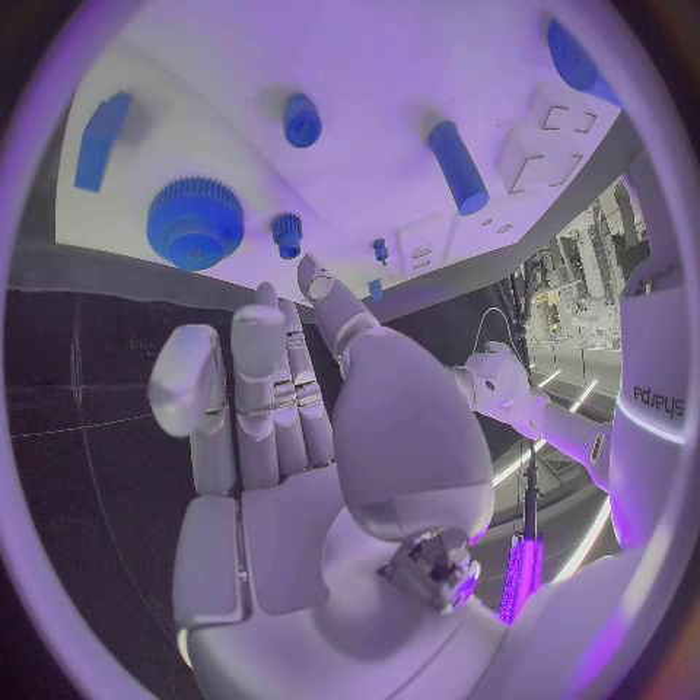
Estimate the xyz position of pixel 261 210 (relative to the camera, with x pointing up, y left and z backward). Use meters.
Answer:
(0.073, 0.053, -0.111)

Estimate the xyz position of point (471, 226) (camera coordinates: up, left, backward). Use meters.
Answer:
(0.112, -0.146, -0.178)

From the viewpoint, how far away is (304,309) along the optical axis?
352mm

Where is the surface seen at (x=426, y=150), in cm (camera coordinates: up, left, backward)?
(8.7, -4.6, -8.1)

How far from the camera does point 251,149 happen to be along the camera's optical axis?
0.228 ft

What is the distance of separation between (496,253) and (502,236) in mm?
93

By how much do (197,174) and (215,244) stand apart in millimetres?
34

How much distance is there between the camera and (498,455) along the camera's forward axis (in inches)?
46.24

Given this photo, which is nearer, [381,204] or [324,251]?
[381,204]

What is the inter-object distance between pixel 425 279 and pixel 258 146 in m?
0.361

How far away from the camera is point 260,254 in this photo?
6.15 inches

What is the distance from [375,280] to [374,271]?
33 millimetres

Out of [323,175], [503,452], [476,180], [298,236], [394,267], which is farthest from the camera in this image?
[503,452]

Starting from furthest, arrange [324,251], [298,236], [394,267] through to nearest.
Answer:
1. [394,267]
2. [324,251]
3. [298,236]

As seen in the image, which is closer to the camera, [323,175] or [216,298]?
[323,175]

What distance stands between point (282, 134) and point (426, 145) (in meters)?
0.074

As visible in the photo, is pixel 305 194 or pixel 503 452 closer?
pixel 305 194

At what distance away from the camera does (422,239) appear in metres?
0.194

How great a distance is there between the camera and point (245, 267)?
16.7 centimetres

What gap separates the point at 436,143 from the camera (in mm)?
71

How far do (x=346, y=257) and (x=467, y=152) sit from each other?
15.6cm

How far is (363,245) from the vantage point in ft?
0.636

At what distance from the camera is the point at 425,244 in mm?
205
